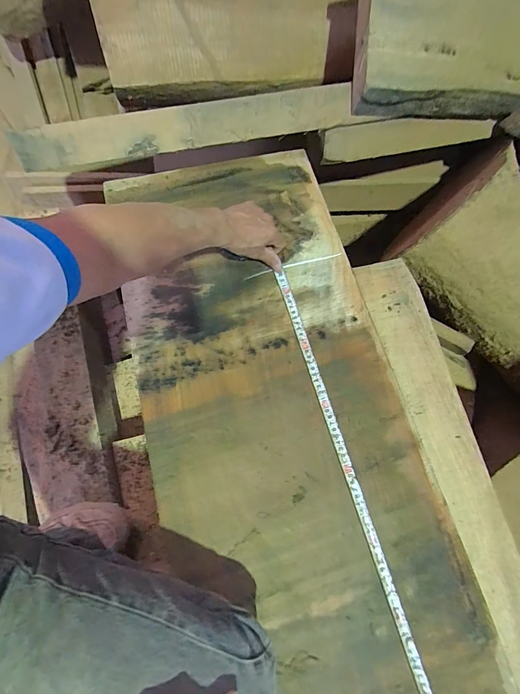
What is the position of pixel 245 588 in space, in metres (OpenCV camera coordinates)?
(-0.020, 0.343, 0.483)

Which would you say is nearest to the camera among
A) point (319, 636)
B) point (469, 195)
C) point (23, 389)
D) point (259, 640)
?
point (259, 640)

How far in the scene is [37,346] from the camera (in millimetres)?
741

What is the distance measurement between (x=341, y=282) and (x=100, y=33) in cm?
59.5

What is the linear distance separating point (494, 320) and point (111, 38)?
0.92 metres

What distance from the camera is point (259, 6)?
0.59m

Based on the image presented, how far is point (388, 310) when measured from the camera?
24.28 inches

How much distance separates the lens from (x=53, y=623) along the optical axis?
32.7 cm

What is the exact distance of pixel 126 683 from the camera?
1.004ft

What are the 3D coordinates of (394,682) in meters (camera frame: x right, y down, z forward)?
(0.177, 0.441, 0.448)

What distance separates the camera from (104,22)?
577mm

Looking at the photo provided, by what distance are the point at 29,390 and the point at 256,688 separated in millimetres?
1172

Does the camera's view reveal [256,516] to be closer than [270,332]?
Yes

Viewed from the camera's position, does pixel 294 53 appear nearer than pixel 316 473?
No

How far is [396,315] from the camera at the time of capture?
61.4 centimetres

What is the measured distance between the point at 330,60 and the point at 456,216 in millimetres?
408

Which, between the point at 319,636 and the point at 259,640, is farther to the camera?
the point at 319,636

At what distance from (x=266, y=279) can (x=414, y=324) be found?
277mm

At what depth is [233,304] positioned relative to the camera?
57.0 cm

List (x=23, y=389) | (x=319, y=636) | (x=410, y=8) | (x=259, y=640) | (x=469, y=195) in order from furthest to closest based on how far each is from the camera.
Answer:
(x=23, y=389) → (x=469, y=195) → (x=410, y=8) → (x=319, y=636) → (x=259, y=640)

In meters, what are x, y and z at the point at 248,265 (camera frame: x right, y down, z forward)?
(-0.019, -0.141, 0.591)

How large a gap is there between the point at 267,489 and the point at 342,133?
65.2 centimetres

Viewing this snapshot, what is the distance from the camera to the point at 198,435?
51.7 cm
